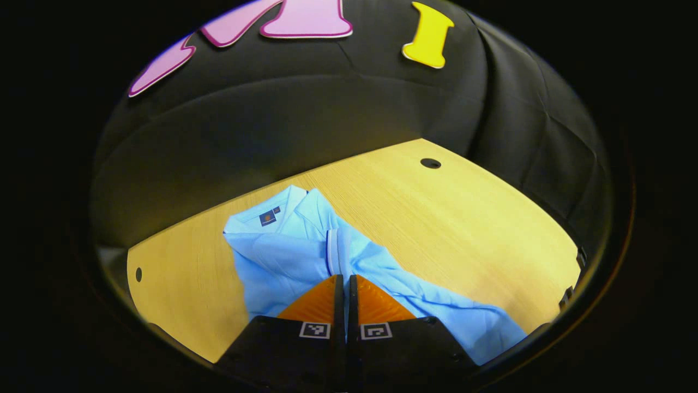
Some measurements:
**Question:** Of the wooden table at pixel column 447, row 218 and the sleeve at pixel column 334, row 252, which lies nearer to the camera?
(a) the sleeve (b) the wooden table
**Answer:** (a)

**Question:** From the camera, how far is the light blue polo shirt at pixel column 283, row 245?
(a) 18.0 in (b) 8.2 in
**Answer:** (b)

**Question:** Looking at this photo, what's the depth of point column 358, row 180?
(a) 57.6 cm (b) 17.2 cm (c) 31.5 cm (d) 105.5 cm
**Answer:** (c)

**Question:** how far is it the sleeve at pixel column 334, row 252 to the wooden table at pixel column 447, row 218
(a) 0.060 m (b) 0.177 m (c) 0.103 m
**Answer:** (b)

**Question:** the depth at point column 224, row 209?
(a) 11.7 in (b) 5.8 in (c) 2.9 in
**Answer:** (a)

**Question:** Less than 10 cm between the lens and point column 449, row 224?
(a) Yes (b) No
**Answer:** (b)

